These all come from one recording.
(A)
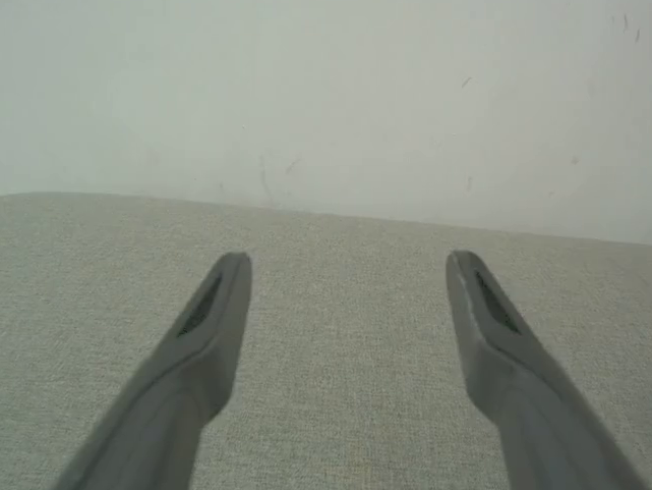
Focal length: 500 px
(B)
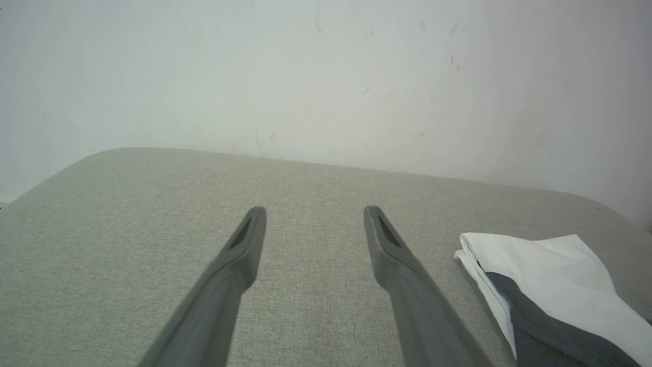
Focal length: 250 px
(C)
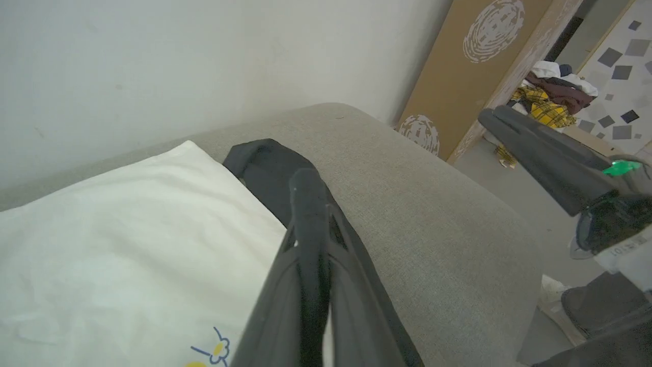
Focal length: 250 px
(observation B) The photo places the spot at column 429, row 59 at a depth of 20.0 inches.
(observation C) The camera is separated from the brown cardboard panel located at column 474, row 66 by 27.4 inches.
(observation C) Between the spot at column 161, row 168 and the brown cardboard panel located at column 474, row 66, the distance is 31.5 inches.
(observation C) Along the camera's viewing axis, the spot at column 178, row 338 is 7.0 inches out.
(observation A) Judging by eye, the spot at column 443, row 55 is 21.2 inches from the camera.
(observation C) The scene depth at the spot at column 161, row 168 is 11.9 inches.
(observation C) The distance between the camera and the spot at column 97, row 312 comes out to 7.1 inches.
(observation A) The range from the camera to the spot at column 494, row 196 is 24.7 inches.
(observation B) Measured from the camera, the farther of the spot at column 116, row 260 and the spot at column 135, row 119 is the spot at column 135, row 119.
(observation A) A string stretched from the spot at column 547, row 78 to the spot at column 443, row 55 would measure 4.9 inches.
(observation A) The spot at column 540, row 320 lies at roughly 13.2 inches from the camera.
